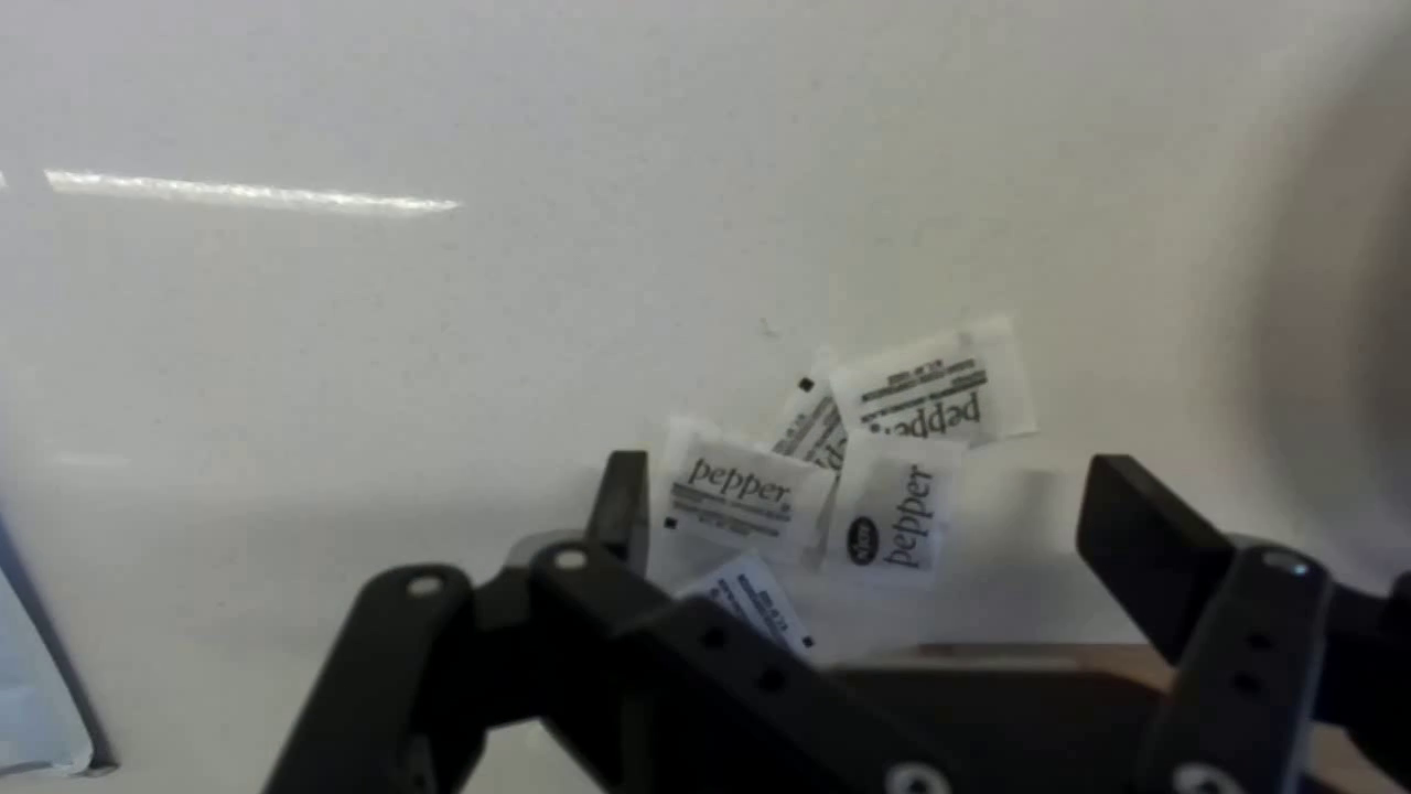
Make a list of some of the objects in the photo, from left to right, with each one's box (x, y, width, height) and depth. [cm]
- white pepper packet: [664, 417, 172, 148]; 17.8 cm
- white pepper packet: [763, 348, 84, 124]; 17.3 cm
- white pepper packet: [823, 433, 143, 156]; 17.9 cm
- white pepper packet: [831, 316, 206, 130]; 16.9 cm

